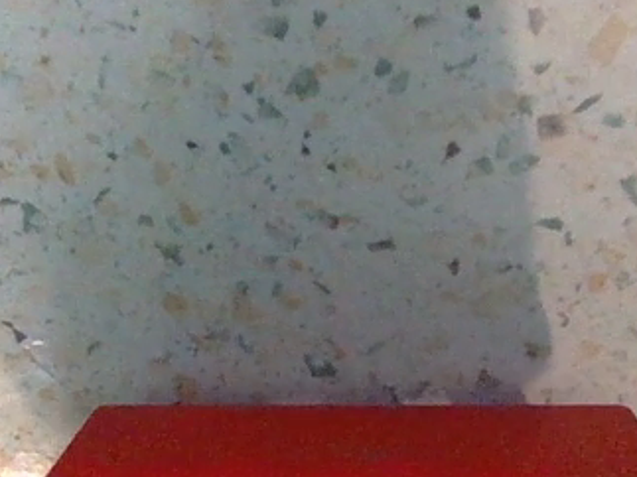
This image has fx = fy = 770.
Checking: how far is the spot at pixel (144, 0) from my camera right now? Tell me briefly.
0.088m, roughly.
depth of the spot at pixel (247, 68)
Tell me briefly.
Close to 0.089m.
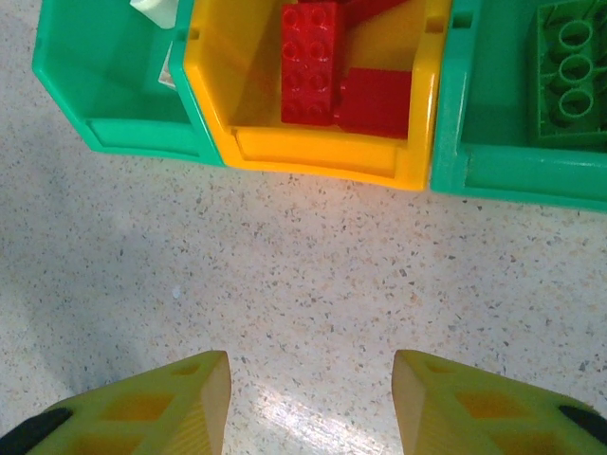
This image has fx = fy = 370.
Checking: how far is the spot at pixel (19, 19) from my camera right now? Tell me briefly.
0.363m, roughly.
depth of the spot at pixel (320, 331)
Tell me briefly.
Close to 0.235m.
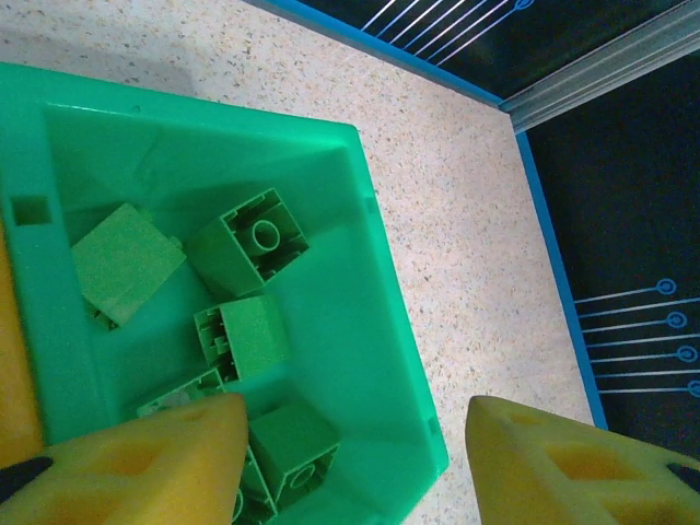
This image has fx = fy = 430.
Checking: how far is the spot at pixel (529, 149) from my camera right now? Tell me briefly.
0.553m, roughly.
depth of the spot at pixel (70, 235)
Tell me briefly.
Close to 0.157m.
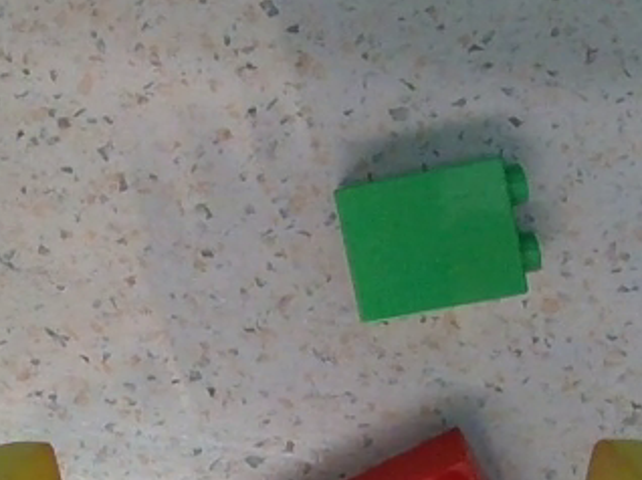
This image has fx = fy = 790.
Checking: how far is the spot at pixel (269, 366) from my camera right now? Tell me briefly.
0.201m, roughly.
depth of the spot at pixel (420, 75)
Tell me briefly.
Close to 0.187m.
